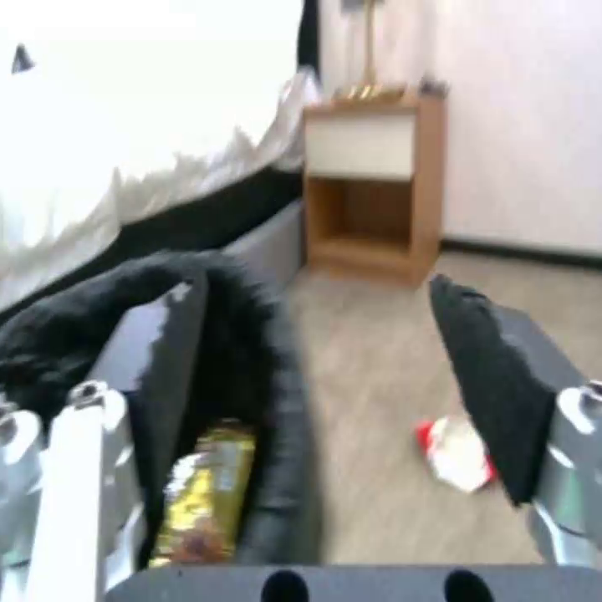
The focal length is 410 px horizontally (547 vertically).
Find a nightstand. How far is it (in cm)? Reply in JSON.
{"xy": [374, 155], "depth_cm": 125.7}
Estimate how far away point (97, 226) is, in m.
0.80
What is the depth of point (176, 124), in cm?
96.9
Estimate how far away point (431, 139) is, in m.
1.29
